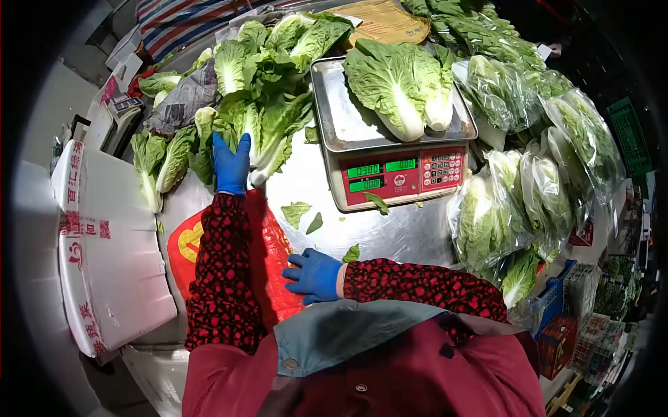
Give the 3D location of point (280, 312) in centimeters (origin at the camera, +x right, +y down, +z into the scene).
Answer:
(-14.0, 20.9, 44.2)

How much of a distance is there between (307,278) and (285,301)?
0.108 meters

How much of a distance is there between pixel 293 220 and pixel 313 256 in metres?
0.099

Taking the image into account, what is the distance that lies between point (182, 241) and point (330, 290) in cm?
39.3

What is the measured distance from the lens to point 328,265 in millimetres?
393

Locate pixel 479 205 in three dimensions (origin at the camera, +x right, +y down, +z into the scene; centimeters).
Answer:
(31.0, -3.5, 41.2)

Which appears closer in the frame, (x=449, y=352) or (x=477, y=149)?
(x=449, y=352)

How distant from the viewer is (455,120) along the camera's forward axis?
0.383 metres

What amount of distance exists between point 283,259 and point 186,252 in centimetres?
26.4

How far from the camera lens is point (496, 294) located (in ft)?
0.753

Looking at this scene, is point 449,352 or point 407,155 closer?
point 449,352

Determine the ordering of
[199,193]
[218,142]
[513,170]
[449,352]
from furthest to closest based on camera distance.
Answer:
[199,193] → [513,170] → [218,142] → [449,352]

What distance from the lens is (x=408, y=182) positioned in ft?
1.439

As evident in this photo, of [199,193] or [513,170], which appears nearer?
[513,170]

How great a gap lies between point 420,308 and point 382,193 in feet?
0.893

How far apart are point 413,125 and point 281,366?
1.275 ft

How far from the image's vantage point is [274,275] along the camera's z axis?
1.488 ft

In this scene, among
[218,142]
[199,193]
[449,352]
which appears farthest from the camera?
[199,193]

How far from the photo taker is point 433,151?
404mm

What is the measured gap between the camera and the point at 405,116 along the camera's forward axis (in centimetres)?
31.7

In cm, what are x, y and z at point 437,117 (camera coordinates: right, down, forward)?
(17.7, -19.2, 33.6)

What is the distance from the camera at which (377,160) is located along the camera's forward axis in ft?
1.305

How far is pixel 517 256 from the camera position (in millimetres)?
638
